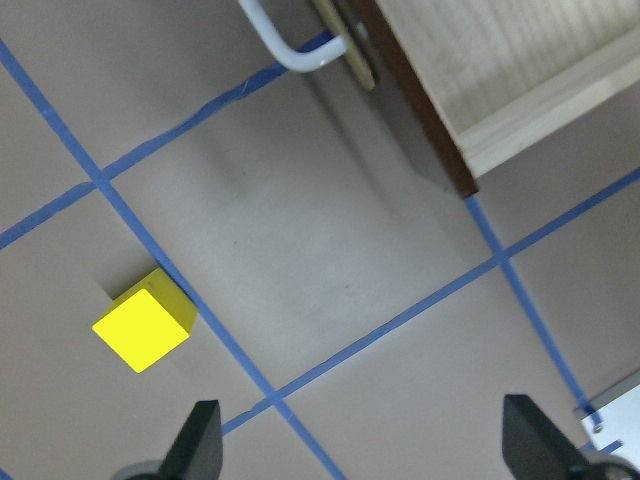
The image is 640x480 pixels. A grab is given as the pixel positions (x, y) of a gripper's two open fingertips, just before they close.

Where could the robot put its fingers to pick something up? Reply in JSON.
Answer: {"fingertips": [[93, 319], [209, 316]]}

